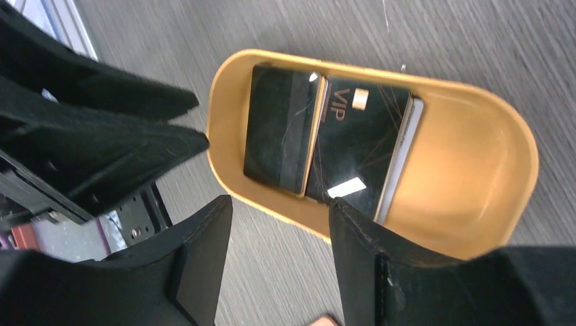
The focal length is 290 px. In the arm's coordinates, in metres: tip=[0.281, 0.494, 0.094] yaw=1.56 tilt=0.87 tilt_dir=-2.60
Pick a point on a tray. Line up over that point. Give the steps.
Tray: pixel (469, 178)
Spot straight below the gripper: (328, 180)
Gap right in the picture ≈ 0.082 m
Gap up in the picture ≈ 0.009 m
Picture right, in the arm's axes = (cos(yaw), sin(yaw)) = (cos(1.56), sin(1.56)) = (0.011, 1.000)
Picture up, in the arm's axes = (-sin(yaw), cos(yaw)) = (-1.000, 0.011)
Move = gap right · picture right + gap up · picture up = 0.082 · (0.011, 1.000) + 0.009 · (-1.000, 0.011) = (-0.008, 0.082) m
New position = tip + move = (0.281, 0.494) + (-0.008, 0.082) = (0.273, 0.576) m
Distance to move = √((-0.008)² + 0.082²) = 0.082 m
Already lined up (within 0.02 m)? 0.082 ≥ 0.02, so no
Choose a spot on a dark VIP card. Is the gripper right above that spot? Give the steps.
Dark VIP card: pixel (365, 105)
Spot straight below the gripper: (328, 180)
Gap right in the picture ≈ 0.023 m
Gap up in the picture ≈ 0.049 m
Picture right, in the arm's axes = (cos(yaw), sin(yaw)) = (cos(1.56), sin(1.56)) = (0.011, 1.000)
Picture up, in the arm's axes = (-sin(yaw), cos(yaw)) = (-1.000, 0.011)
Move = gap right · picture right + gap up · picture up = 0.023 · (0.011, 1.000) + 0.049 · (-1.000, 0.011) = (-0.049, 0.024) m
New position = tip + move = (0.281, 0.494) + (-0.049, 0.024) = (0.232, 0.518) m
Distance to move = √((-0.049)² + 0.024²) = 0.055 m
Lined up (within 0.02 m)? 0.055 ≥ 0.02, so no
